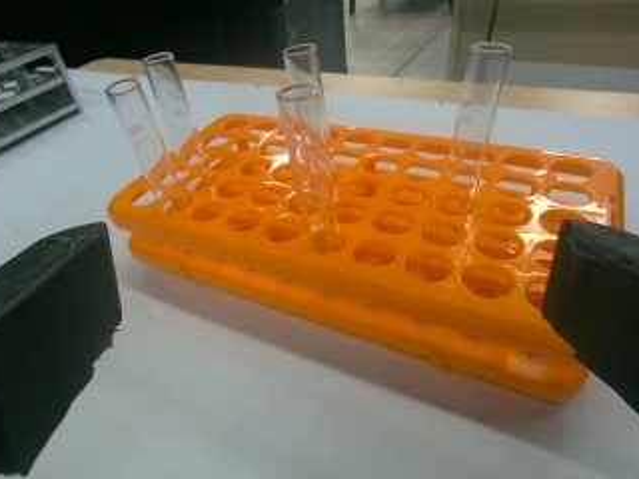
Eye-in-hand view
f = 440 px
### Let me know whether the orange plastic rack near <396, 230> is farther from the camera than 25 centimetres. True or false?
false

### What's the distance from my viewpoint to the point at <60, 150>? A rough figure will do. Tell me briefly.
Looks like 40 centimetres.

### Of the point at <438, 112> and the point at <440, 152>, which one is farther from the camera? Answer in a sentence.
The point at <438, 112> is further away.

### From where this photo was taken, how far away is the point at <440, 64>? A rough figure will do. Answer in a sentence.
Its depth is about 236 centimetres.

